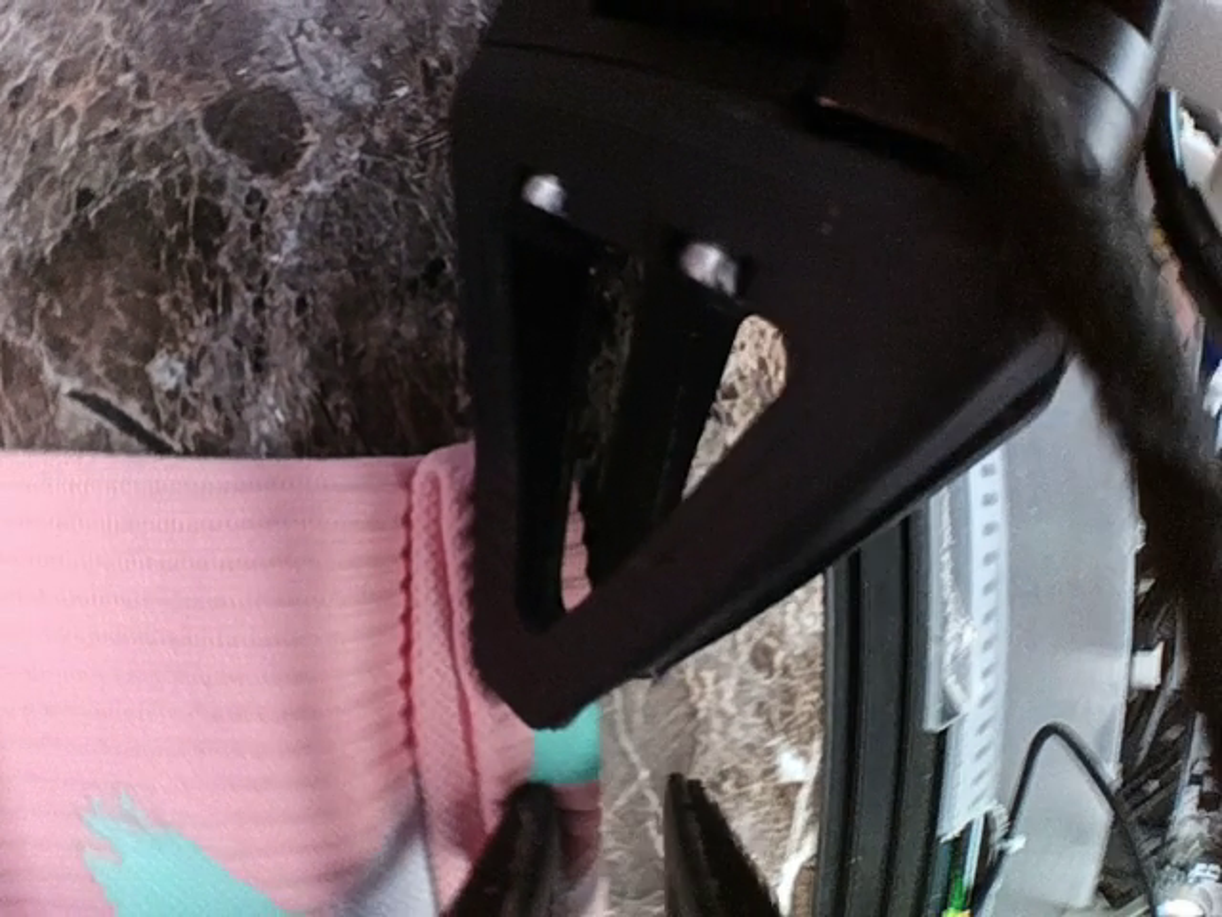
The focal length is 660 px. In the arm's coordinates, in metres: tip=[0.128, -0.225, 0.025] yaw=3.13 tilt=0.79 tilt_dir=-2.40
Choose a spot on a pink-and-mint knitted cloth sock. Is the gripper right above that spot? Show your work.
Pink-and-mint knitted cloth sock: at (252, 725)
Where the gripper would land: (595, 801)
Offset right in the picture ≈ -0.050 m
Offset up in the picture ≈ 0.018 m
Picture right, in the arm's axes = (cos(yaw), sin(yaw)) = (cos(3.13), sin(3.13)) = (-1.000, 0.012)
Picture up, in the arm's axes = (-sin(yaw), cos(yaw)) = (-0.012, -1.000)
Move = offset right × picture right + offset up × picture up = -0.050 × (-1.000, 0.012) + 0.018 × (-0.012, -1.000) = (0.050, -0.019) m
Goal = tip + move = (0.128, -0.225) + (0.050, -0.019) = (0.178, -0.244) m
Length of the move = √(0.050² + (-0.019)²) = 0.053 m
Lined up (within 0.02 m)? 0.053 ≥ 0.02, so no
